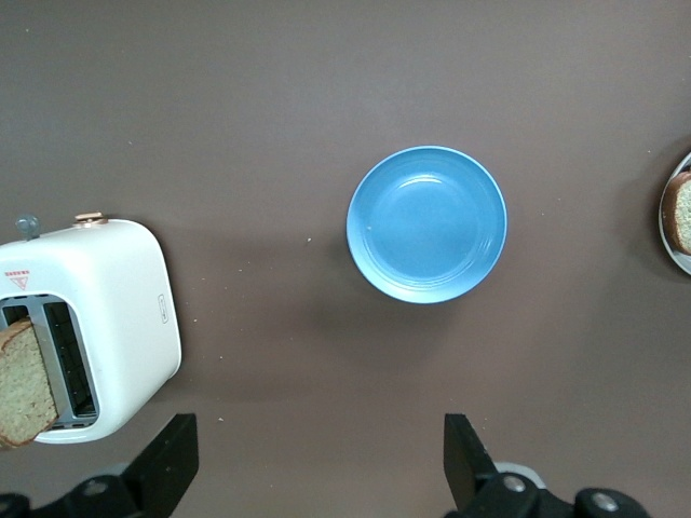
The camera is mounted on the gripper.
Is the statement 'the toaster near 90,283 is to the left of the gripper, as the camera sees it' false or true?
True
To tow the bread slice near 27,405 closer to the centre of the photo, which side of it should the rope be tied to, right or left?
Right
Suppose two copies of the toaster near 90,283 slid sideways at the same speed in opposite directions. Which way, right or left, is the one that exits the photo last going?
Right
